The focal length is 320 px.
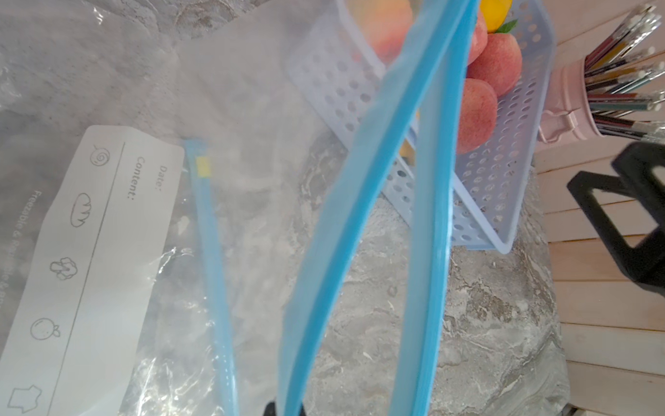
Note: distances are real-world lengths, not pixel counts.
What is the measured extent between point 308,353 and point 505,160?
373 mm

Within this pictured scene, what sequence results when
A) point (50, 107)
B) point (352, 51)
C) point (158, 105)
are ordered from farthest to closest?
point (352, 51)
point (158, 105)
point (50, 107)

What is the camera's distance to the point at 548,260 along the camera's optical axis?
59.6 cm

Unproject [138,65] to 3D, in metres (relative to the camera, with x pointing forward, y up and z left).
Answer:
(0.201, 0.087, 0.128)

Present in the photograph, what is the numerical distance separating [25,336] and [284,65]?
0.250 metres

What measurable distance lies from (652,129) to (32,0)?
1.801 ft

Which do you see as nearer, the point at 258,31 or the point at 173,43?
the point at 173,43

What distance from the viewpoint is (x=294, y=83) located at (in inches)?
11.20

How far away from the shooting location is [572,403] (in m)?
0.613

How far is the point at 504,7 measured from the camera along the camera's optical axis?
0.417 metres

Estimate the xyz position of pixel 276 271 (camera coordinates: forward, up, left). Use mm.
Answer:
(248, -47, 45)

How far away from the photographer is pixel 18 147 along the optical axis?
153mm

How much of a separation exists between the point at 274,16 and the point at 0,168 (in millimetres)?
226

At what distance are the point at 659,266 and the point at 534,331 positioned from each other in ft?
0.995

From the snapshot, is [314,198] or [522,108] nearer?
[314,198]

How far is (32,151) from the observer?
157 mm

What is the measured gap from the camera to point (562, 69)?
437mm

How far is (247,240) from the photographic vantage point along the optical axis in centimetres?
23.5

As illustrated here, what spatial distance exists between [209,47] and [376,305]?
0.821 feet

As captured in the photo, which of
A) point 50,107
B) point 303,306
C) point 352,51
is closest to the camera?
point 303,306

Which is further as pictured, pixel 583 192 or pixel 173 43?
pixel 583 192

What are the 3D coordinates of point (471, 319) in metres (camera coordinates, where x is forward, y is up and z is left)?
(0.413, -0.127, -0.162)

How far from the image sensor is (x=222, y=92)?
239 millimetres
